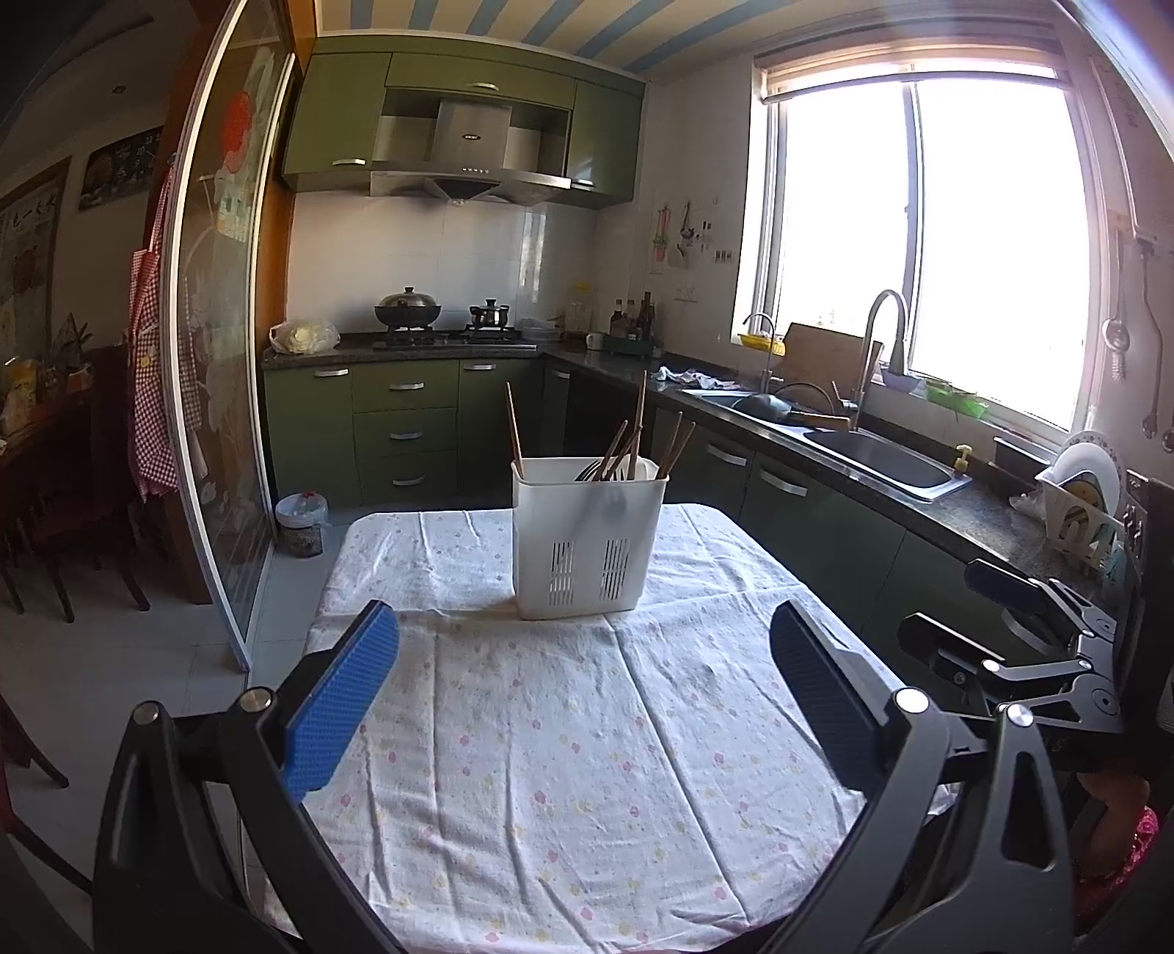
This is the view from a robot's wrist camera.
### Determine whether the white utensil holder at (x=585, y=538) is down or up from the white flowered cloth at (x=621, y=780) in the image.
up

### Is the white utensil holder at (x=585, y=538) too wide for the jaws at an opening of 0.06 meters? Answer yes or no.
Yes.

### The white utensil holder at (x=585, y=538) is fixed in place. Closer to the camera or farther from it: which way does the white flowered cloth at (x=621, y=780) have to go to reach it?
farther

